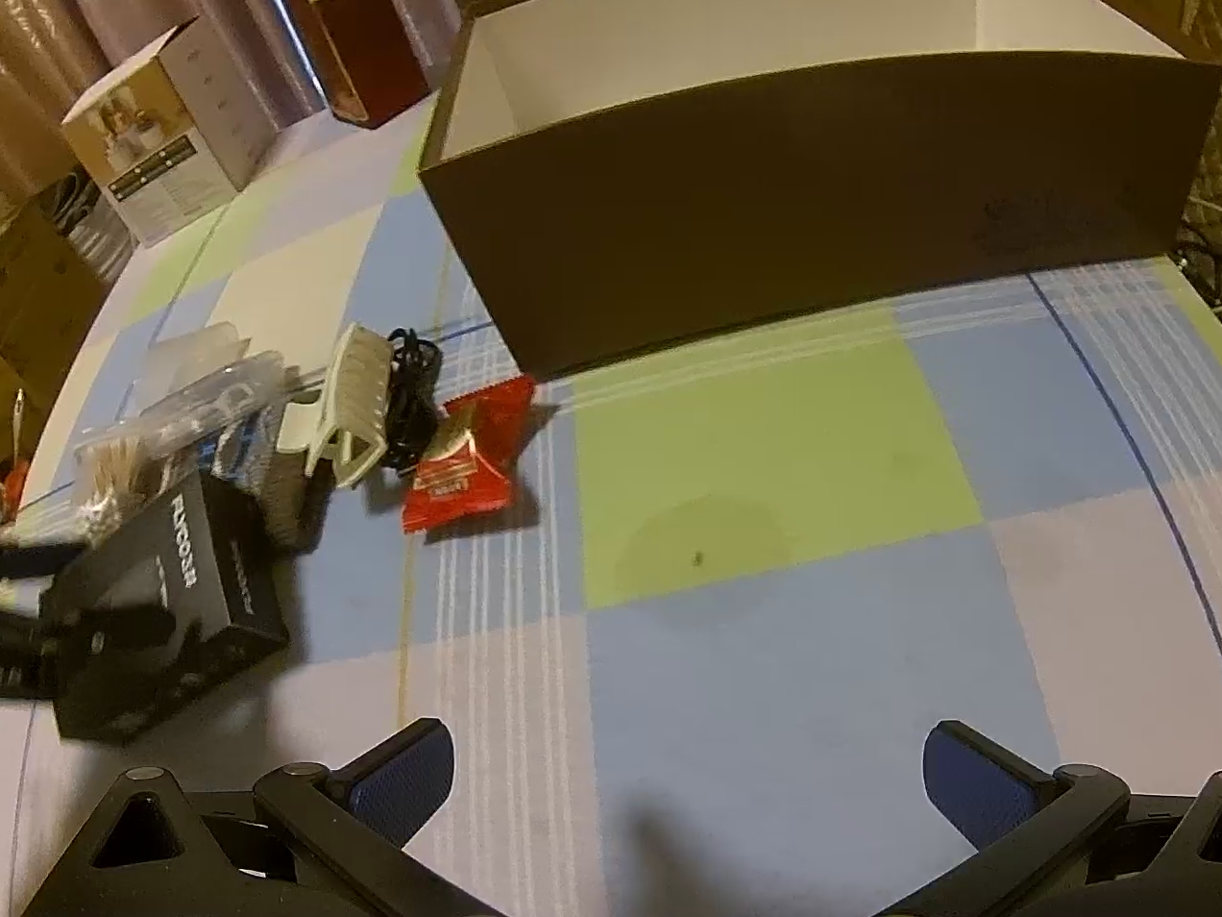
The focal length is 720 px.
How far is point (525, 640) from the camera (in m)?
0.260
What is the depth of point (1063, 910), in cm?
5.5
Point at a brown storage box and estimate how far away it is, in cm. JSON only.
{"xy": [682, 142], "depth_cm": 22.8}
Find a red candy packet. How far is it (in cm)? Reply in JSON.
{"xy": [463, 467], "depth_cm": 27.4}
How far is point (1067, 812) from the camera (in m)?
0.074
